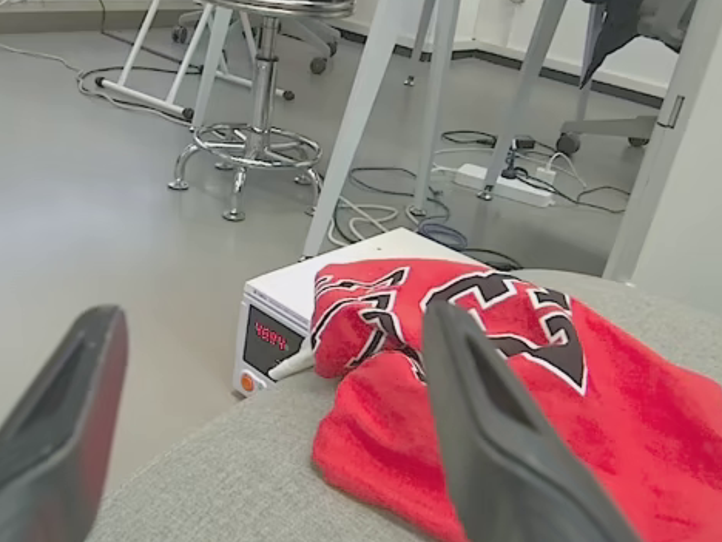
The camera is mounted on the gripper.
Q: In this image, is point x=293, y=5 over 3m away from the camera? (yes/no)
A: no
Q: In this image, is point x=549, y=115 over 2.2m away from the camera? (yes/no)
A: yes
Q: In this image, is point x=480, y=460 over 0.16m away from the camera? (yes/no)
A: no
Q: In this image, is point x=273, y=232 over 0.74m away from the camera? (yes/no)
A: yes
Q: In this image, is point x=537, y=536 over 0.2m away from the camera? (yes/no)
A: no
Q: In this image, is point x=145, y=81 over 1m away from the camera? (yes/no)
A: yes
